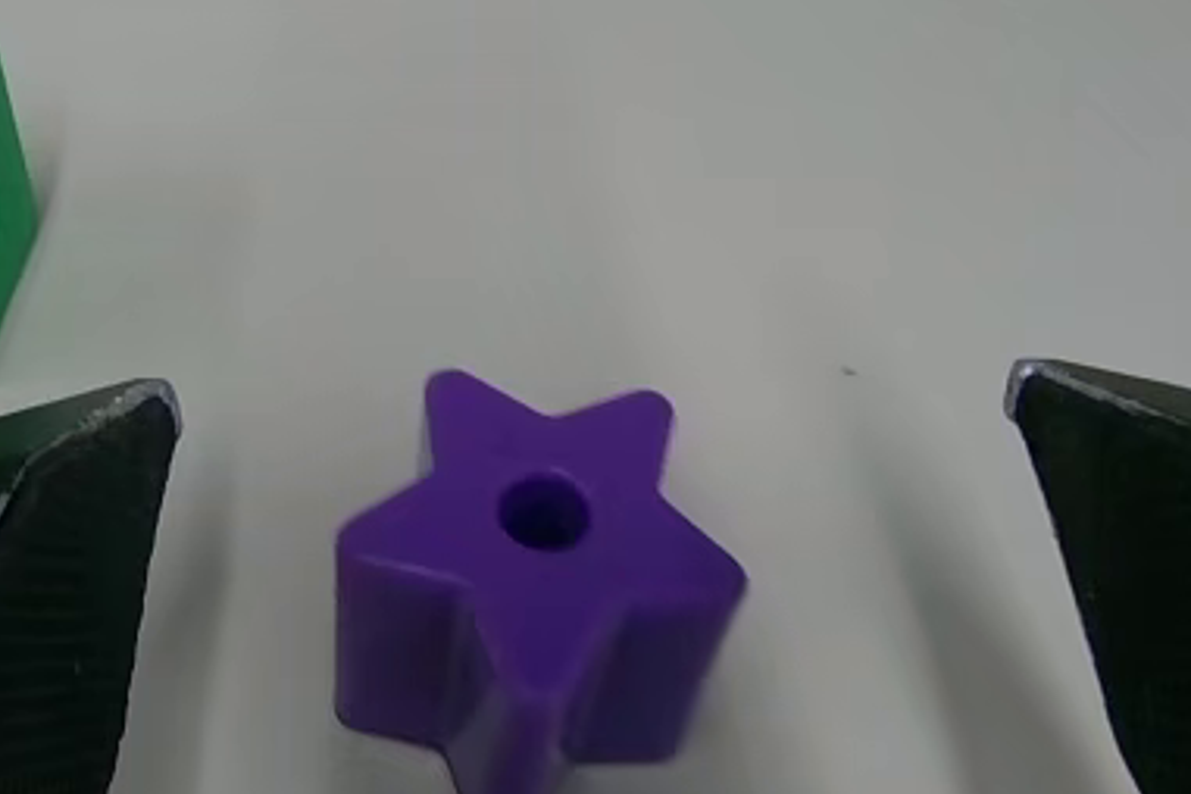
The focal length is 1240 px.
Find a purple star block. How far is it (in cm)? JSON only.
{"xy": [542, 592], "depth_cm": 9.8}
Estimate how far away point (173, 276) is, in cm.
16.4
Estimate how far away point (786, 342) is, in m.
0.161
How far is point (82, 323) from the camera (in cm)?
15.8
